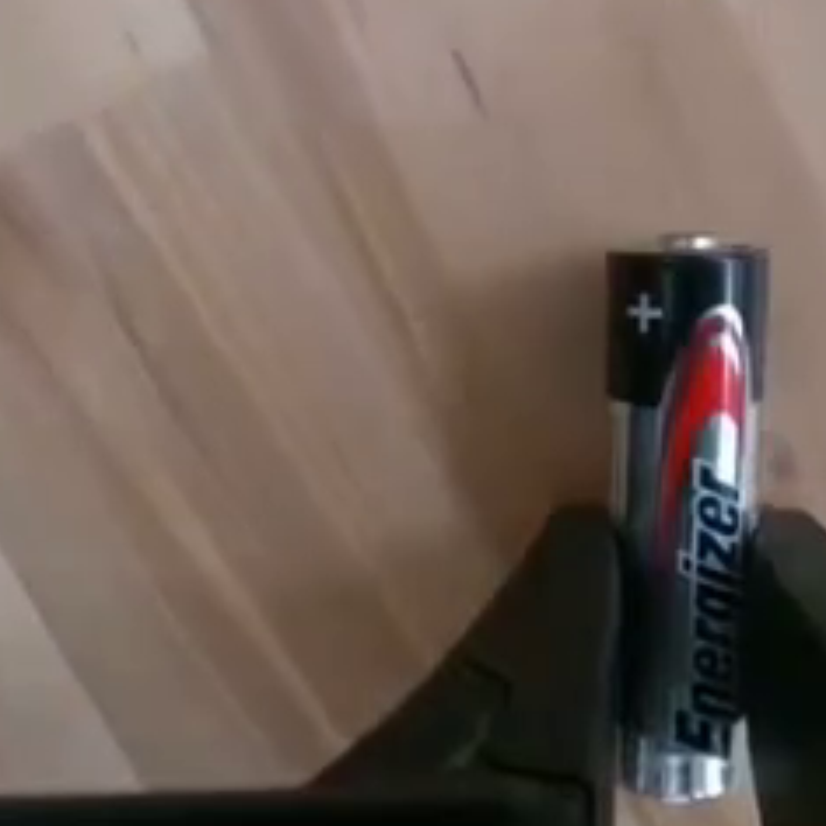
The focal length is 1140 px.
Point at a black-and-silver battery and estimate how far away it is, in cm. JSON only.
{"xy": [684, 330], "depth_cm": 9.2}
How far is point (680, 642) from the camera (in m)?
0.094
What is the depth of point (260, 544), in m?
0.113
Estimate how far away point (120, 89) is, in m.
0.107
